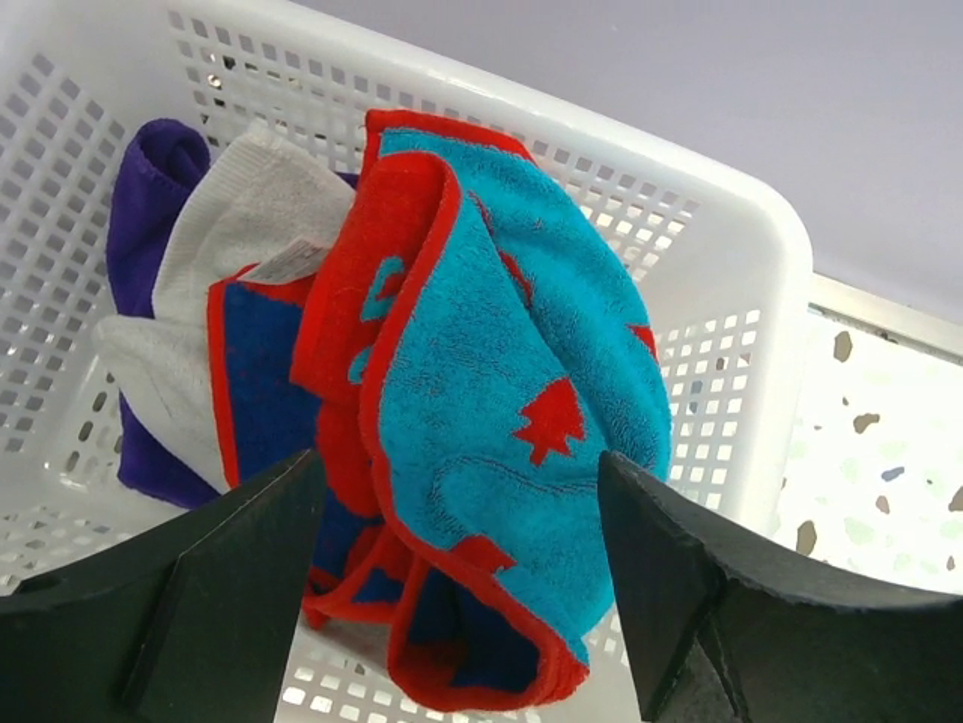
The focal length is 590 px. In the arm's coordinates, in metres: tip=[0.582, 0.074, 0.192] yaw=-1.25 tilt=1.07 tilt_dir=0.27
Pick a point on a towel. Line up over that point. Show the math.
Towel: at (509, 368)
Where the gripper would land: (447, 475)
Offset right in the picture ≈ 0.022 m
Offset up in the picture ≈ 0.040 m
Picture right, in the arm's axes = (cos(yaw), sin(yaw)) = (cos(-1.25), sin(-1.25)) = (0.315, -0.949)
Picture up, in the arm's axes = (-sin(yaw), cos(yaw)) = (0.949, 0.315)
Move = offset right × picture right + offset up × picture up = 0.022 × (0.315, -0.949) + 0.040 × (0.949, 0.315) = (0.045, -0.008) m
Target = tip + move = (0.582, 0.074) + (0.045, -0.008) = (0.627, 0.066) m
Distance to move = √(0.045² + (-0.008)²) = 0.046 m
Already lined up (within 0.02 m)? 0.046 ≥ 0.02, so no
